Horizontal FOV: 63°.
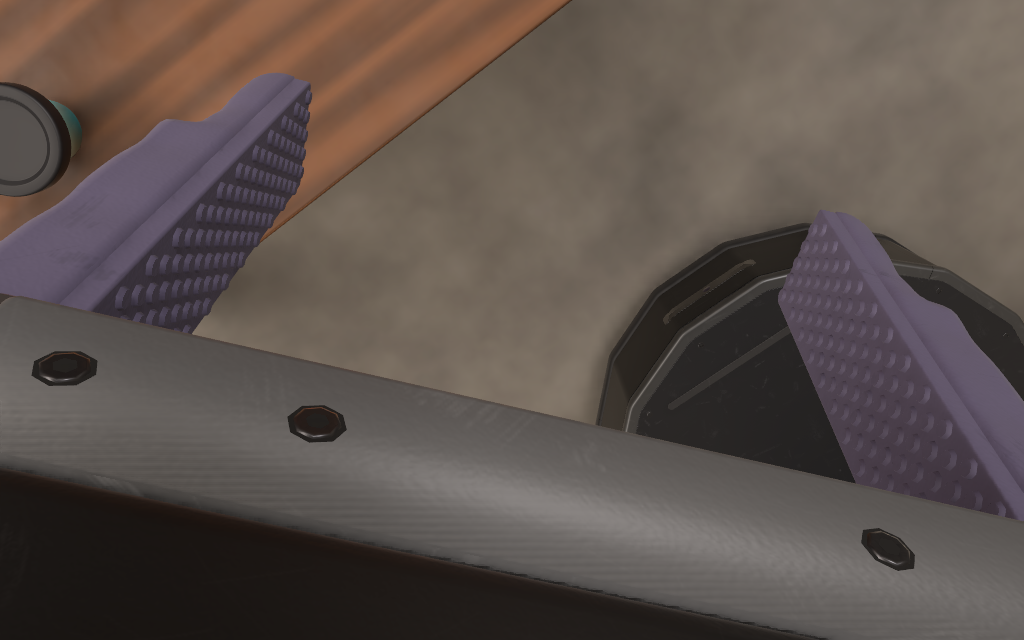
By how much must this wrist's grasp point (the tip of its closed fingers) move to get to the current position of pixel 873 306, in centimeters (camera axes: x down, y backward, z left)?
(2.5, 3.7, -5.4)

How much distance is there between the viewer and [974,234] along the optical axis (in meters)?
1.253

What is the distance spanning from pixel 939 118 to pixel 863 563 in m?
1.305

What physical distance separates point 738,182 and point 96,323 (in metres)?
1.221

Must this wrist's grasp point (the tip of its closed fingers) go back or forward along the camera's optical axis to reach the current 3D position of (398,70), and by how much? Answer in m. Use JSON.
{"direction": "forward", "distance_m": 0.211}

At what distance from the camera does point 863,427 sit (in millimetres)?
140

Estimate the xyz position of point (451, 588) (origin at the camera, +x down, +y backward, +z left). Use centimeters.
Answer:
(1.8, -5.7, 0.4)

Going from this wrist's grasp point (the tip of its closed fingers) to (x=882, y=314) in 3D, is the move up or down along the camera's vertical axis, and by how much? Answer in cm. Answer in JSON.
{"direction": "down", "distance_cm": 2.6}

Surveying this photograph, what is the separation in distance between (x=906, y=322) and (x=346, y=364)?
3.954 ft

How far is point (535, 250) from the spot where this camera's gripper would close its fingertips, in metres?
1.067

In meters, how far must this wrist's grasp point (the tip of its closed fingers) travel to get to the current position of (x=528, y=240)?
1.062

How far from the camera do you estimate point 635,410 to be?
106.1 centimetres

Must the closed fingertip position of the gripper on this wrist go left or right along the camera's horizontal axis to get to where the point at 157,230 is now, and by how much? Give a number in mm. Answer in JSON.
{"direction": "left", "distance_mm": 57}

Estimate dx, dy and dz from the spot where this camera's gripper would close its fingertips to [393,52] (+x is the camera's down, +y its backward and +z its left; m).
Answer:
(-0.098, -0.208, 0.065)

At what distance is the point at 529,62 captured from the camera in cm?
116.0

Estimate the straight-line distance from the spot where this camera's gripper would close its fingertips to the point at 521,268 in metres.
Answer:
1.073

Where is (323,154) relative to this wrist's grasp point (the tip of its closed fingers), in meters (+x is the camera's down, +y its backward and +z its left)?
(-0.053, -0.223, 0.101)

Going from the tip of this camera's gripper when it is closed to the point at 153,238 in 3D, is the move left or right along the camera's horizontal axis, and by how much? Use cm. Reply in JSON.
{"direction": "left", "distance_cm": 5.6}

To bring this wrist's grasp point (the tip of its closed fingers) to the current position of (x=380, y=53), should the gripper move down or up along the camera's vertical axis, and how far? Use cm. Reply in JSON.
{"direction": "up", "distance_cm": 9.8}

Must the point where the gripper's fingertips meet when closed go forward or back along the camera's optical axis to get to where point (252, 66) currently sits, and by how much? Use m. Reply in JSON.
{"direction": "forward", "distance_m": 0.209}
